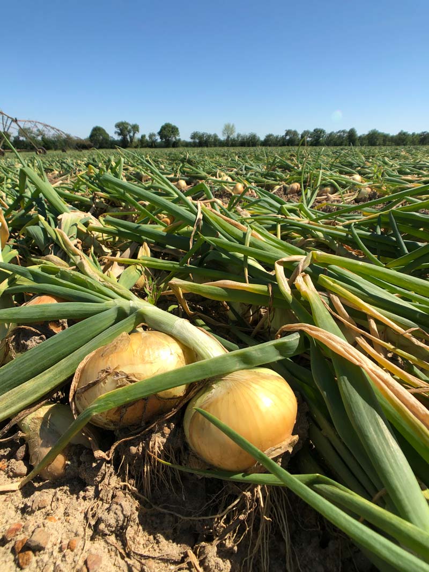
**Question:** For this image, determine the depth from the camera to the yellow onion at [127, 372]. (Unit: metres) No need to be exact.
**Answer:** Roughly 0.28 m

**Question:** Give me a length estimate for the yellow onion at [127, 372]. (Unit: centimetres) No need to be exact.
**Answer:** Roughly 9 cm

